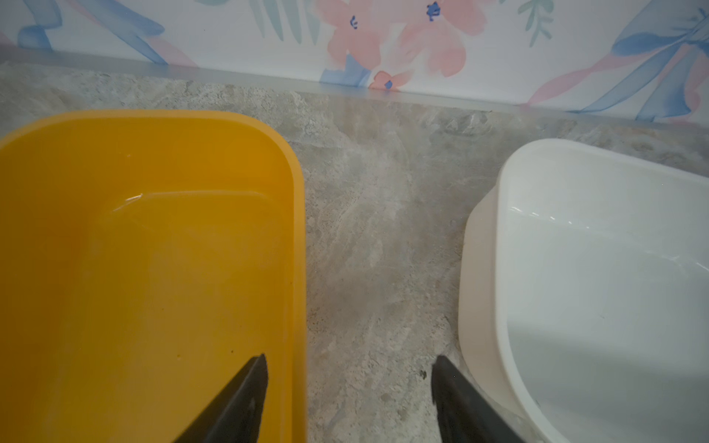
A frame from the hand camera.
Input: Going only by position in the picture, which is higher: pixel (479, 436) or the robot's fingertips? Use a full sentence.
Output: In the picture, the robot's fingertips appear higher than pixel (479, 436).
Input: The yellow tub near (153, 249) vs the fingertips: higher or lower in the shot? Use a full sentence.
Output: In the shot, the yellow tub near (153, 249) appears higher than the fingertips.
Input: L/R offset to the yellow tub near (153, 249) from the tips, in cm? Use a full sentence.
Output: Lining my fingers up with the yellow tub near (153, 249) takes a sideways move of 13.5 cm left.
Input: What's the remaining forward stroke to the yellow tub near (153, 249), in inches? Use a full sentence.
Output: In the pointing direction, the distance still to close between the jaws and the yellow tub near (153, 249) is 3.5 in.
